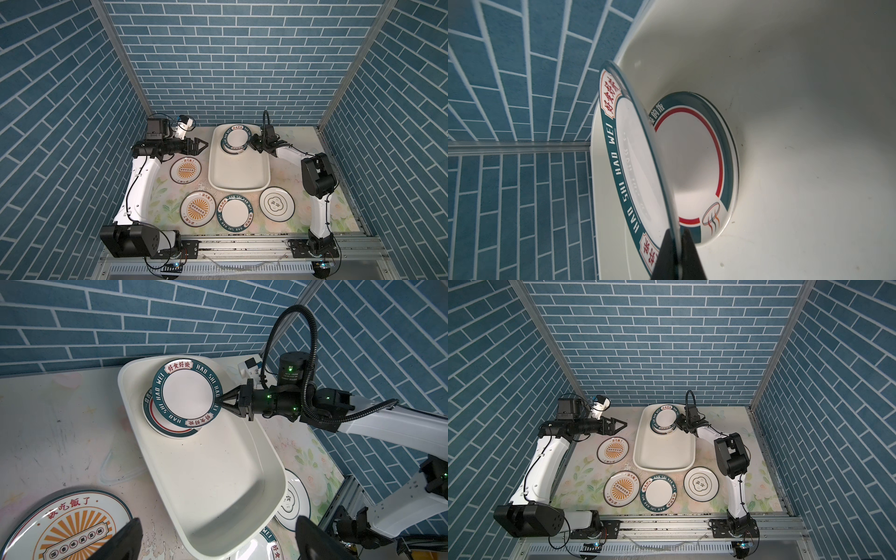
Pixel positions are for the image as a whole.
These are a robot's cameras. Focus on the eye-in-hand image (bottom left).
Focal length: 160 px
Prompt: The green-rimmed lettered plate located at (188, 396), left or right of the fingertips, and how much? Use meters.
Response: Left: 0.072 m

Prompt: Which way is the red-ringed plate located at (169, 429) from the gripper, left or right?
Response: Left

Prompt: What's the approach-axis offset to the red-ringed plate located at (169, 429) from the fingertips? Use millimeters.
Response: About 320 mm

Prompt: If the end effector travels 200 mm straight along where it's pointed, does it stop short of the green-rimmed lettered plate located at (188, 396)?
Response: Yes

